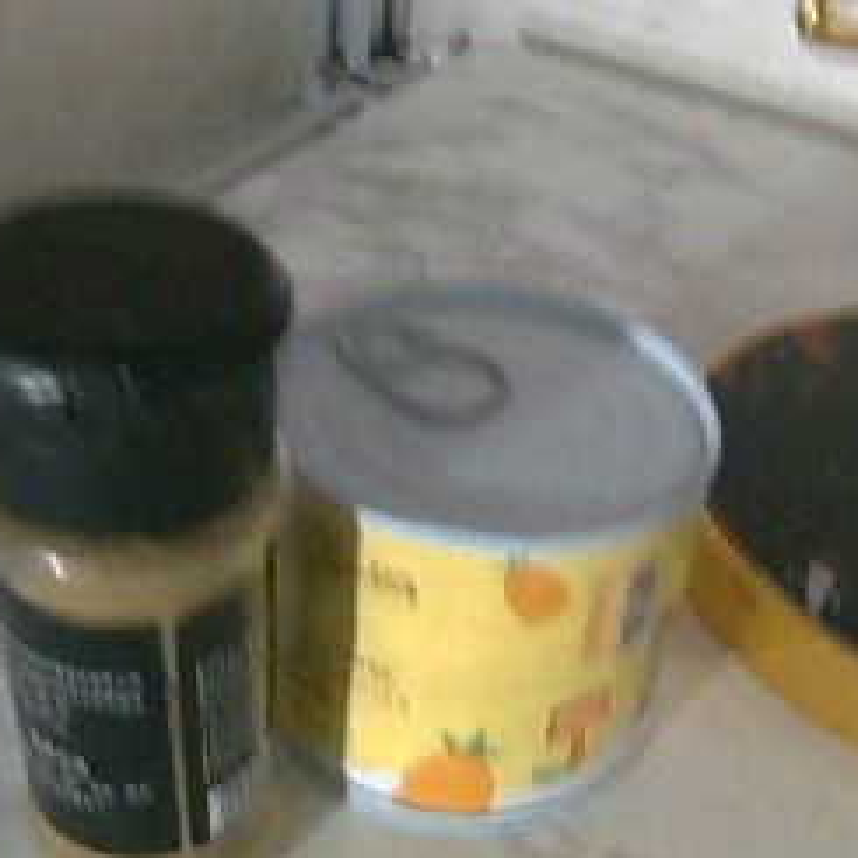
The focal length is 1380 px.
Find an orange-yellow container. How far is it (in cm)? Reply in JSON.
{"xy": [502, 450], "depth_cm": 21.6}
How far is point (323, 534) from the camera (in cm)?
20.2
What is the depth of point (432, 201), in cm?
40.9
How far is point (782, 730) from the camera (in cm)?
26.1
